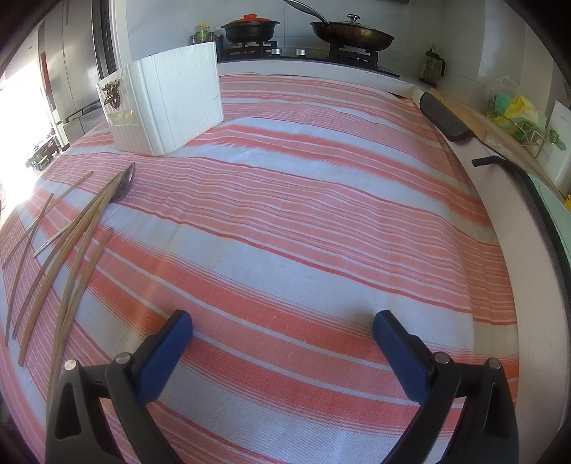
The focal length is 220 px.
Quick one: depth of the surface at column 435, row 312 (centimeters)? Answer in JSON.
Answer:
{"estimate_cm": 10.6}
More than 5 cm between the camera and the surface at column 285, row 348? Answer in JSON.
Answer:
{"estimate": true}
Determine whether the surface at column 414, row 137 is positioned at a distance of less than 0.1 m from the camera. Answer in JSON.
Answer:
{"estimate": false}
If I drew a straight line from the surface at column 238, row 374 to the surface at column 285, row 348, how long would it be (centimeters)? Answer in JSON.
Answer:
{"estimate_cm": 2.7}
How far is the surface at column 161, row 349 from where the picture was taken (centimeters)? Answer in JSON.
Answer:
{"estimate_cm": 7.1}
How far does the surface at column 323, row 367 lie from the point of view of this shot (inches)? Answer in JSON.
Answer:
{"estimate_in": 3.7}
